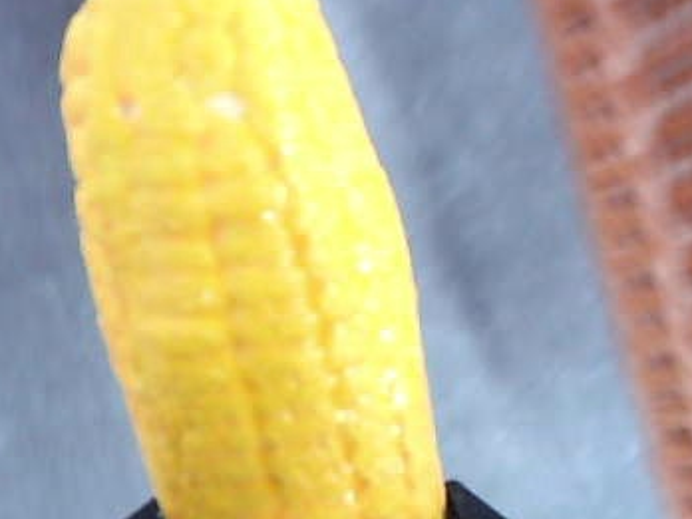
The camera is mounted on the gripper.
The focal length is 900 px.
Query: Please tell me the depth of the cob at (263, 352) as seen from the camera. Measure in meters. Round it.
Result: roughly 0.15 m
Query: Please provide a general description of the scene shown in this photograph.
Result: A yellow corn cob fills much of the view, with dark gripper tips partly visible at the bottom edge. Behind it is a blurred, bluish-grey surface. Along the right side is part of a reddish-orange object with a lattice-like texture, resembling a basket or crate.
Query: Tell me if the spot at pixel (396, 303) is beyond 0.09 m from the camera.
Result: yes
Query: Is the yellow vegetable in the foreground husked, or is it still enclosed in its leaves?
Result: Husked, with kernels exposed
